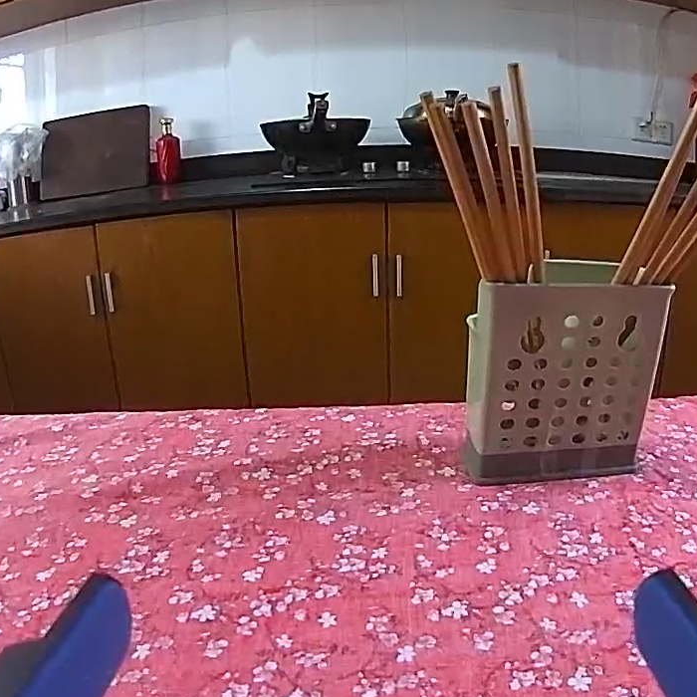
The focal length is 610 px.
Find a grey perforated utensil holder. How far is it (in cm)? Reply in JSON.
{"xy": [563, 360], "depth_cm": 38.3}
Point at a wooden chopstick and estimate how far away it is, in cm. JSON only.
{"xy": [645, 235], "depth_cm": 33.4}
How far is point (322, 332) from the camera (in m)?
1.544
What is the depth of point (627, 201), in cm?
143.6
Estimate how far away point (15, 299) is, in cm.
145.3
